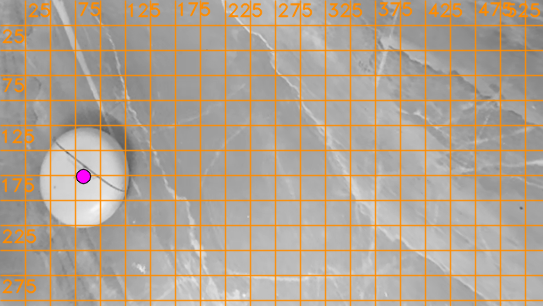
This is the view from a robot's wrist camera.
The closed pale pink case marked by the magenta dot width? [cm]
~5.0 centimeters
